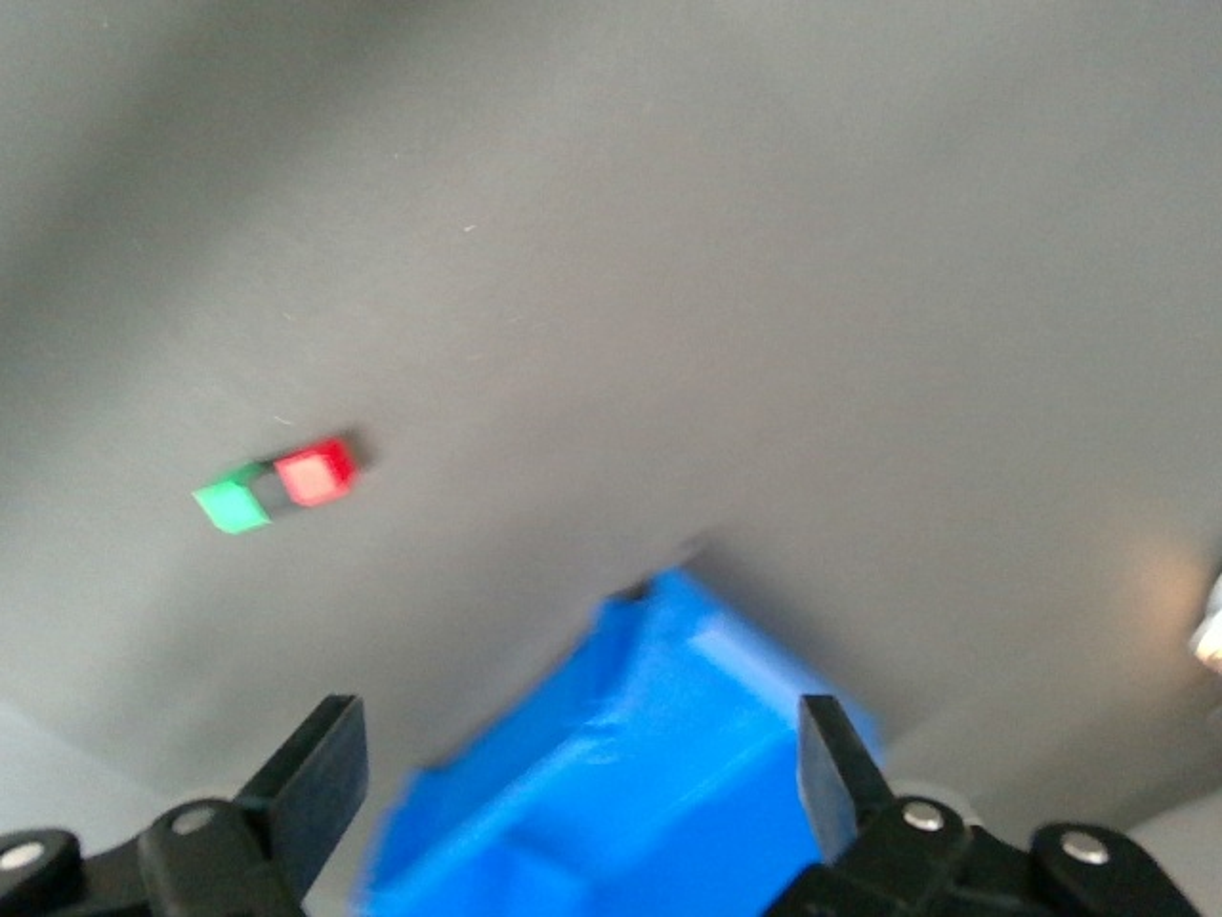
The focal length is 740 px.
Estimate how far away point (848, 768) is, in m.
0.119
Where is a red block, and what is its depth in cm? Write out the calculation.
Position in the image: (316, 472)
Opposite edges: (285, 487), (352, 460)
Span in the image = √((352 − 285)² + (487 − 460)²) = 72 px
Physical span ≈ 5.2 cm
Depth = focal length × physical span ÷ span in the image = 740 × 5.2 ÷ 72 = 53.4 cm
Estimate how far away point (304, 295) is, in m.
0.523
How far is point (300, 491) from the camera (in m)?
0.549
